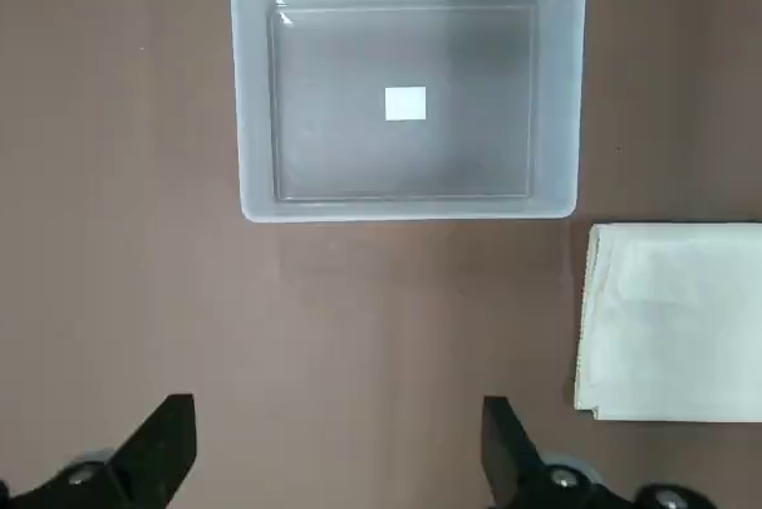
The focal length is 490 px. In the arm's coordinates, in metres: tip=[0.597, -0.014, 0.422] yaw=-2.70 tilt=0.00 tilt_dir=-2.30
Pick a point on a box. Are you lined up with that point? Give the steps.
Box: pixel (254, 88)
Going straight down, the gripper lands at: (365, 243)
Offset right in the image ~ -0.111 m
Offset up in the image ~ 0.168 m
Image right, in the arm's axes = (cos(yaw), sin(yaw)) = (cos(-2.70), sin(-2.70)) = (-0.904, -0.427)
Image up, in the arm's axes = (-sin(yaw), cos(yaw)) = (0.427, -0.904)
Move = offset right * image right + offset up * image up = -0.111 * (-0.904, -0.427) + 0.168 * (0.427, -0.904) = (0.172, -0.104) m
Goal = tip + move = (0.597, -0.014) + (0.172, -0.104) = (0.769, -0.118) m
Distance to move = sqrt(0.172**2 + (-0.104)**2) = 0.201 m
Lined up (within 0.02 m)? 0.201 >= 0.02, so no
